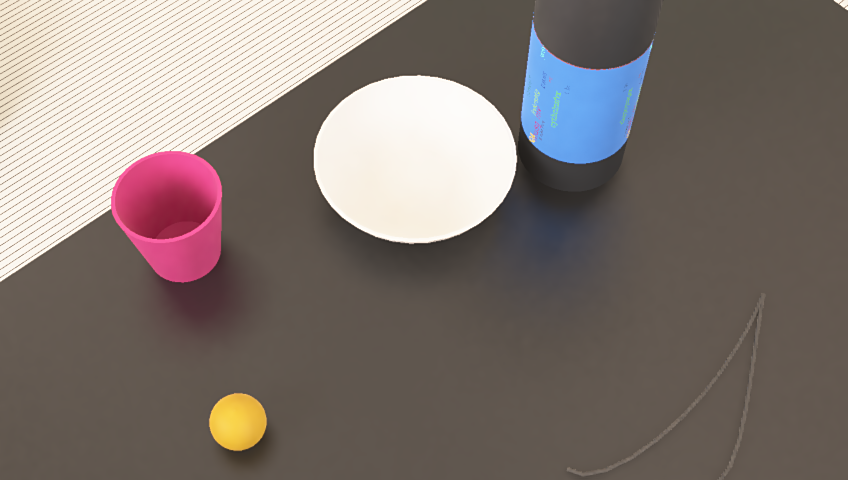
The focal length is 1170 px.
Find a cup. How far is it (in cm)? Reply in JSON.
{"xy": [171, 211], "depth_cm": 92.1}
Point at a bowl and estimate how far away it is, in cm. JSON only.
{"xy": [415, 159], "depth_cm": 96.4}
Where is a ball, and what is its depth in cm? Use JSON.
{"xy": [237, 421], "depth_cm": 80.8}
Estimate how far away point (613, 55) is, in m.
0.81
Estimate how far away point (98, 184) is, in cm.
196.4
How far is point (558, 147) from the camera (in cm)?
90.7
